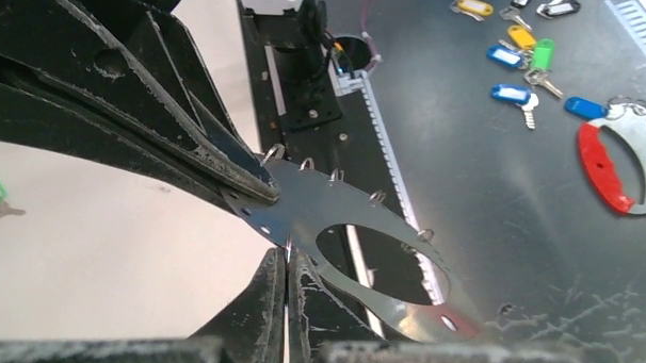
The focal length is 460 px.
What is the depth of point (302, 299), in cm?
10.0
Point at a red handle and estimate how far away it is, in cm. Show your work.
Location: (593, 150)
Edges: (580, 126), (623, 213)
Apparent size = sqrt((623 - 580)^2 + (213 - 126)^2) = 97 px
Physical size: about 11.1 cm
Depth = focal length * physical size / apparent size = 460 * 11.1 / 97 = 52.6 cm
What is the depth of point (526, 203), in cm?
50.6
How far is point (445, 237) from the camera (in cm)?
50.5
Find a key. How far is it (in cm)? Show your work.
Location: (536, 76)
Edges: (527, 72), (559, 89)
Apparent size = sqrt((559 - 527)^2 + (89 - 72)^2) = 36 px
Physical size: about 4.3 cm
Depth = focal length * physical size / apparent size = 460 * 4.3 / 36 = 54.9 cm
